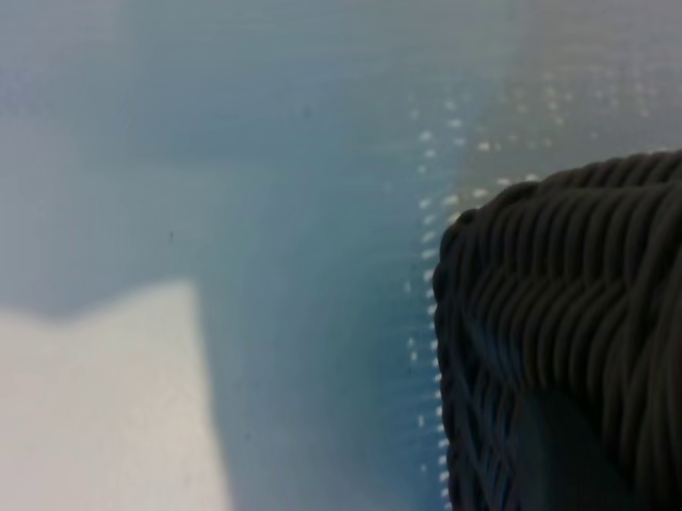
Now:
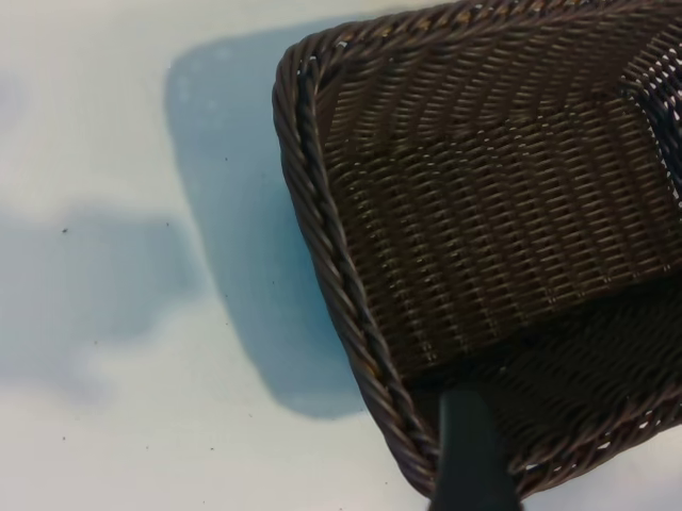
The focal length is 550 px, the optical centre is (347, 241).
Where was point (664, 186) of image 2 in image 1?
out of view
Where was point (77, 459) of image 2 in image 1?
out of view
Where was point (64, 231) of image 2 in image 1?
out of view
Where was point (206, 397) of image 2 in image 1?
out of view
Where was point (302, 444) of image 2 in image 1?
out of view
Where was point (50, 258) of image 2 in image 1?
out of view
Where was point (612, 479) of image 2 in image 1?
out of view
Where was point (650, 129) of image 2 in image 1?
out of view
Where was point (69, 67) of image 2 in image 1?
out of view
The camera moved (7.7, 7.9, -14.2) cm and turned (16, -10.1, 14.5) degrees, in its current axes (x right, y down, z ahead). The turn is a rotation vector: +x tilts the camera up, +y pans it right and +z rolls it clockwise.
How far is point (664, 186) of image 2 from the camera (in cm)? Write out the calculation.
In image 1: out of view, so can't triangulate
Estimated depth ≈ 38.6 cm
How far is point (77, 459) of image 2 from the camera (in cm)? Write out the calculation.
In image 1: out of view, so can't triangulate
Estimated depth ≈ 25.1 cm
